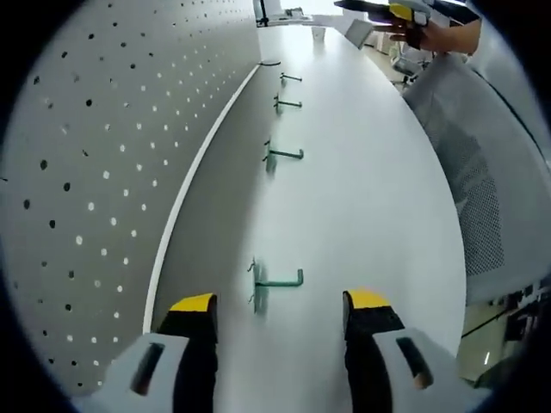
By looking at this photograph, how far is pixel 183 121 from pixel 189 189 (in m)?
0.082

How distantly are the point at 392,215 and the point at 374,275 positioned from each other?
67mm

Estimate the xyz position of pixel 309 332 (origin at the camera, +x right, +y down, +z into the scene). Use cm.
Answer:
(2.6, 10.1, 12.4)

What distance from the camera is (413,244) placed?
146 millimetres

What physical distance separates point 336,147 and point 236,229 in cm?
15.4

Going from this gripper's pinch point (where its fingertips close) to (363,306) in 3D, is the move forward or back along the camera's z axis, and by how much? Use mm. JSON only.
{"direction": "back", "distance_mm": 43}

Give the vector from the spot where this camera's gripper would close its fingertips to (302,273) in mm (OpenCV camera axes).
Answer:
(23, 3, 23)

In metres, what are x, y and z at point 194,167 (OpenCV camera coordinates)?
(-0.106, -0.054, 0.208)

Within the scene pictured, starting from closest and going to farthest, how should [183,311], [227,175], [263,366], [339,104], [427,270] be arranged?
1. [183,311]
2. [263,366]
3. [427,270]
4. [227,175]
5. [339,104]

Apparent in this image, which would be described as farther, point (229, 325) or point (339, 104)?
point (339, 104)

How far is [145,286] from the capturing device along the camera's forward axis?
0.134 metres

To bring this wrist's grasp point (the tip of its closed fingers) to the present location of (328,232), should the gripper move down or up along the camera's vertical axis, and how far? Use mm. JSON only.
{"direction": "up", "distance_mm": 30}

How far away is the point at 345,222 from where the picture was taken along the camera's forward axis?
0.165 metres

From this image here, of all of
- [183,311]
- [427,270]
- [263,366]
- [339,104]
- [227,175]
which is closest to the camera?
[183,311]

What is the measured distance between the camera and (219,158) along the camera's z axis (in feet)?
0.706

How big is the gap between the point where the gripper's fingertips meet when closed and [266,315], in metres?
0.039

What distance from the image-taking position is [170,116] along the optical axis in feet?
0.482

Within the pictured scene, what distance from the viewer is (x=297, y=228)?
0.548 feet

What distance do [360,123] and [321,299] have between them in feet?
0.796

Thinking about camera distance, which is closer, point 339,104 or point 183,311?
point 183,311

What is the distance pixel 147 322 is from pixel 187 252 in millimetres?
94

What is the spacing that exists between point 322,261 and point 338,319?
2.15 inches

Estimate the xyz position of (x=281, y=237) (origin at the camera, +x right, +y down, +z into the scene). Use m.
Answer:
(0.003, 0.024, 0.164)

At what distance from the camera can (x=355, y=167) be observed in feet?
0.637

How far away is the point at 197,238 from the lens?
16.8 centimetres

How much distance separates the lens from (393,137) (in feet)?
0.710
